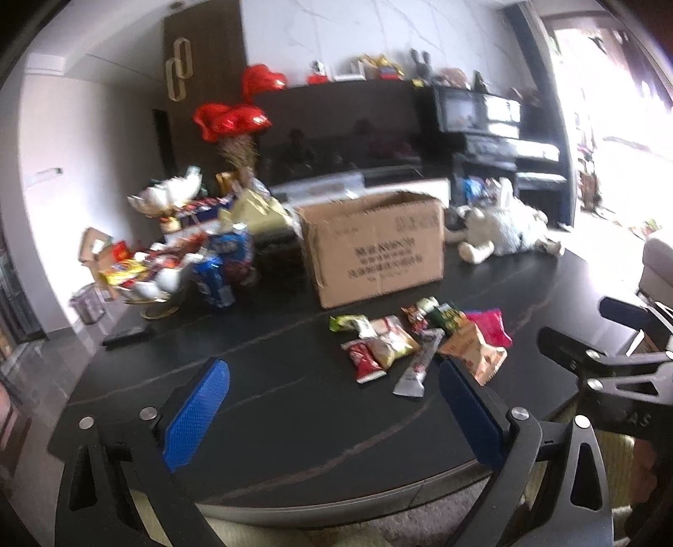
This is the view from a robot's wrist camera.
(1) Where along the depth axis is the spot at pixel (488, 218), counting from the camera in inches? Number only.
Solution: 19.6
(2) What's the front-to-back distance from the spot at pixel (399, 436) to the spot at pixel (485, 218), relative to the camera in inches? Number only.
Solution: 10.9
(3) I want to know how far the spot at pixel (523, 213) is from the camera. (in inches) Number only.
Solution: 19.3
